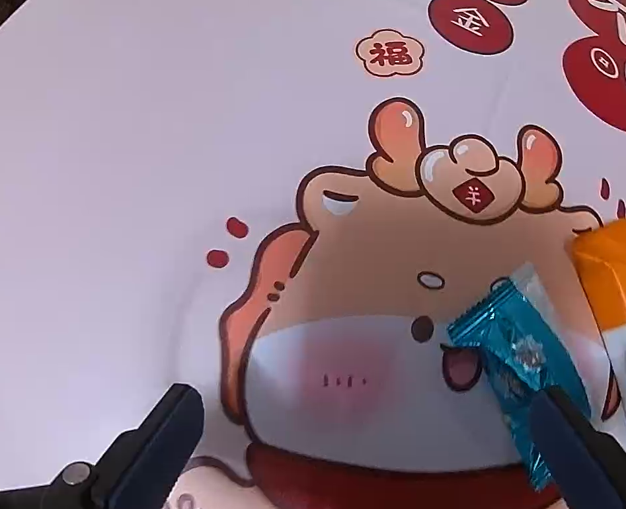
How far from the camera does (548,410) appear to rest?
0.293 feet

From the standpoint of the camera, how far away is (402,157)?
0.568 feet

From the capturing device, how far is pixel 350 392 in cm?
14.3

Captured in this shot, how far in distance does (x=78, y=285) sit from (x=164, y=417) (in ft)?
0.296

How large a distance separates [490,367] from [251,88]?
0.161 metres

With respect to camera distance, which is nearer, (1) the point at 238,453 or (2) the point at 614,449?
(2) the point at 614,449

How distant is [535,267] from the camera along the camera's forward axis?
0.525 feet

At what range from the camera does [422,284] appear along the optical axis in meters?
0.156

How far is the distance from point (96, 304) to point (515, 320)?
0.164m

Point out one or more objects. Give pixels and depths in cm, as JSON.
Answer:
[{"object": "orange-and-white pack", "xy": [625, 317], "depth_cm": 13.7}, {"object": "blue foil snack pack", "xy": [516, 357], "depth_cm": 12.8}]

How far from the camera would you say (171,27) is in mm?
196

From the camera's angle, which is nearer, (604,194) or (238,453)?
(238,453)

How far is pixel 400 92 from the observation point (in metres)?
0.185

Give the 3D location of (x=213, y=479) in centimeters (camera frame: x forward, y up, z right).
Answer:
(13.1, -8.2, -3.9)

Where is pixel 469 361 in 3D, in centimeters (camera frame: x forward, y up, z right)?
(14.7, -4.2, 6.1)

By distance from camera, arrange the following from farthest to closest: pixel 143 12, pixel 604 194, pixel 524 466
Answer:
pixel 143 12 > pixel 604 194 > pixel 524 466

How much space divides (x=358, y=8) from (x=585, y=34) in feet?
0.568

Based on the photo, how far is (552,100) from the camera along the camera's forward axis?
19.1 cm
